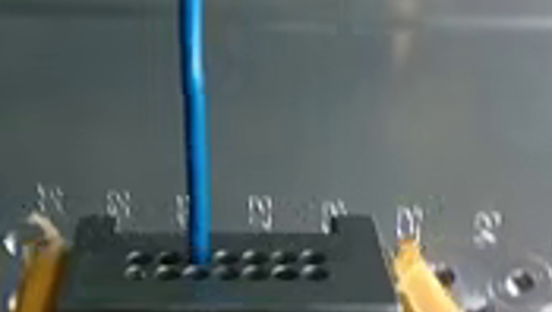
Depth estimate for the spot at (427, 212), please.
From the lens, the spot at (427, 212) is about 10.0 inches away.
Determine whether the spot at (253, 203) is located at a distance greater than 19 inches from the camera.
no
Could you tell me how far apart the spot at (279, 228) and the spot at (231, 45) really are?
Measured in 3D, the distance from the spot at (279, 228) to the spot at (231, 45) is 2.1 inches.
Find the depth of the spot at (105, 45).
The spot at (105, 45) sits 9.8 inches from the camera.
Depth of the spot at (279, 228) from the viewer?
Along the camera's viewing axis, the spot at (279, 228) is 10.3 inches out.
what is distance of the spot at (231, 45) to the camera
The spot at (231, 45) appears at a camera distance of 9.7 inches.
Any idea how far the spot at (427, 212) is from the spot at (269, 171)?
As the crow flies, the spot at (427, 212) to the spot at (269, 171) is 1.7 inches.
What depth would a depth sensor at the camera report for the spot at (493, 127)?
The range from the camera to the spot at (493, 127) is 9.7 inches.
